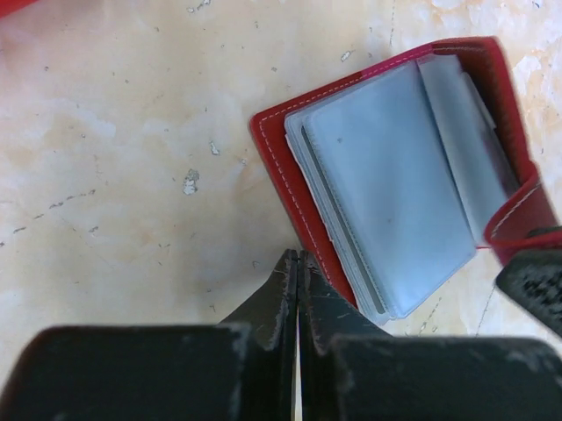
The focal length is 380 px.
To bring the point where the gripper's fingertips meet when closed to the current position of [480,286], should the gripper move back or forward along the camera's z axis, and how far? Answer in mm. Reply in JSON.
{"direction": "forward", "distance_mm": 51}

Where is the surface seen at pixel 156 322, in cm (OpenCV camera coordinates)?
(-4.3, 3.9, 13.4)

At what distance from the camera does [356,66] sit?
0.538 ft

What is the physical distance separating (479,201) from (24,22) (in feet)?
0.558

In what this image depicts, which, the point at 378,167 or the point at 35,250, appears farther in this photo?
the point at 378,167

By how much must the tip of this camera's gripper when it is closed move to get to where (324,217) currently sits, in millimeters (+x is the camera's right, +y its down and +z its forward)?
(11, -16, 1)

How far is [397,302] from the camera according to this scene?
0.153m

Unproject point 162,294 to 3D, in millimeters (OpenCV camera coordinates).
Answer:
(-41, 29, 134)

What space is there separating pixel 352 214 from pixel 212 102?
6.7 cm

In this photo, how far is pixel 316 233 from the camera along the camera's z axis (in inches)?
6.02

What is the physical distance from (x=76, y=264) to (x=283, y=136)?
0.084m

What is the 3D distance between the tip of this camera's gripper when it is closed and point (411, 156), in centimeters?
6.2

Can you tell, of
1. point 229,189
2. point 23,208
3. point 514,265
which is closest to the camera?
point 514,265

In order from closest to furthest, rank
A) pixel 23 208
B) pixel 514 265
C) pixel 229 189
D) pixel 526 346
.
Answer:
1. pixel 526 346
2. pixel 514 265
3. pixel 23 208
4. pixel 229 189

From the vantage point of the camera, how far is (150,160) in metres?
0.132

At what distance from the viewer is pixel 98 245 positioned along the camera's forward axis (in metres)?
0.126

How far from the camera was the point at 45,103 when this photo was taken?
119 millimetres

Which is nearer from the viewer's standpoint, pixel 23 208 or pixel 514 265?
pixel 514 265

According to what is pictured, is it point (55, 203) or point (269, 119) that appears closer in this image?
point (55, 203)

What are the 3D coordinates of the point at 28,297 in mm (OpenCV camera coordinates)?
(-77, 27, 119)

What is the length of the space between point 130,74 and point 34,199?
0.050 m

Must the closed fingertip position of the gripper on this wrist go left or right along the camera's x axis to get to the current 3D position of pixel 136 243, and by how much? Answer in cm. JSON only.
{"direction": "left", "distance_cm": 5.6}

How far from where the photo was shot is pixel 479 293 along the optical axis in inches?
7.86

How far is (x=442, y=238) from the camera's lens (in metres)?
0.160

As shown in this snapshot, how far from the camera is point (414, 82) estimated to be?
153 millimetres

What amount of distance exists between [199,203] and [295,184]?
0.038 m
